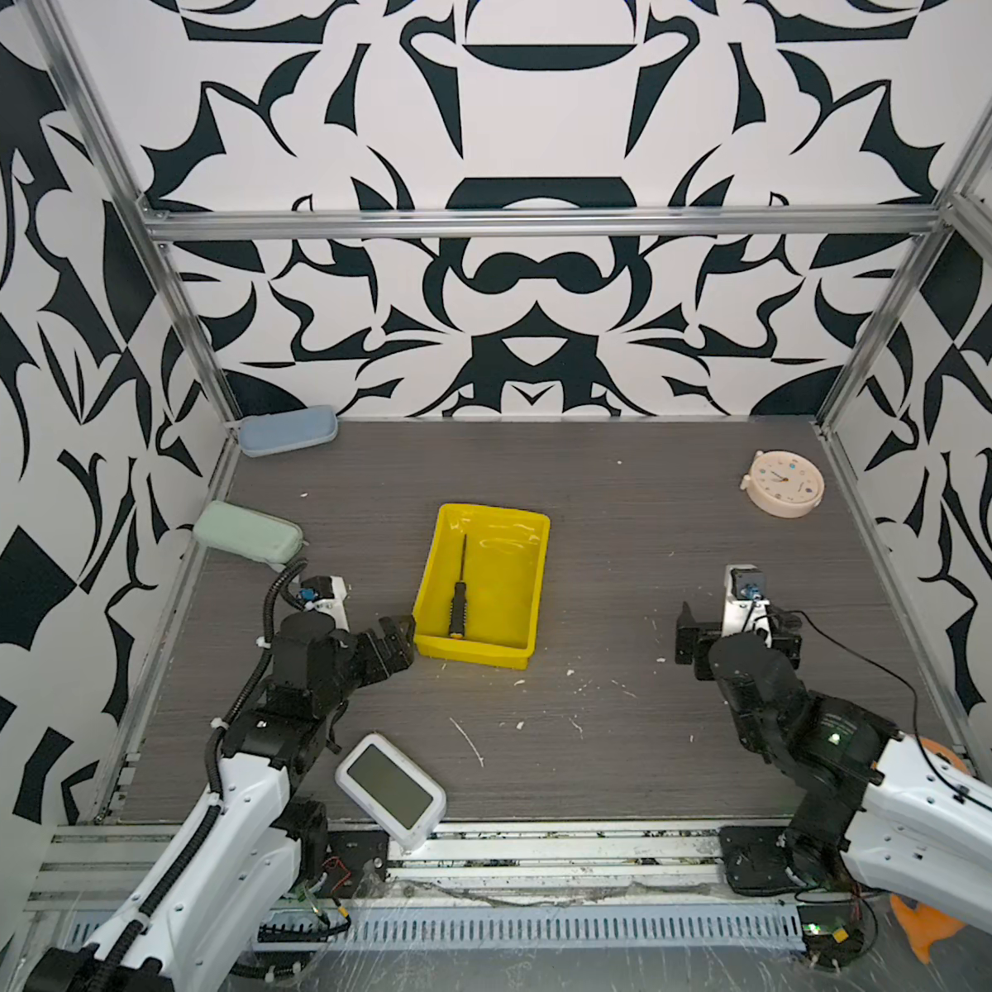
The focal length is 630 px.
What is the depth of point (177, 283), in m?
1.03
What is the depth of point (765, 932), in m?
0.71
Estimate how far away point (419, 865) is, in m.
0.76
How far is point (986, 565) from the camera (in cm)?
87.5
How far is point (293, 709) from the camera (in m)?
0.65
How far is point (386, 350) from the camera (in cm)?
116.5
